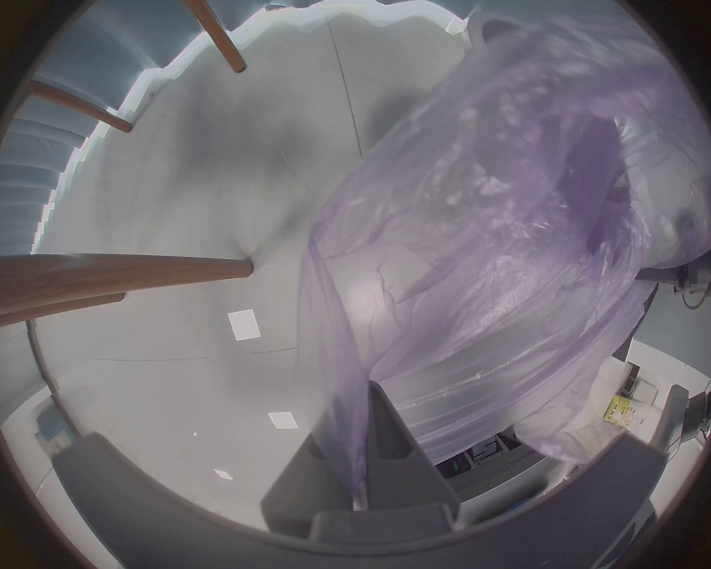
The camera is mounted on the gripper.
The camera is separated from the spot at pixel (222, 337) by 30.6 cm.
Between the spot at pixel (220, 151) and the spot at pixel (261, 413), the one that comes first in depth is the spot at pixel (220, 151).
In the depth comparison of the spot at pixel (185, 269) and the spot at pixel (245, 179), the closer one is the spot at pixel (185, 269).
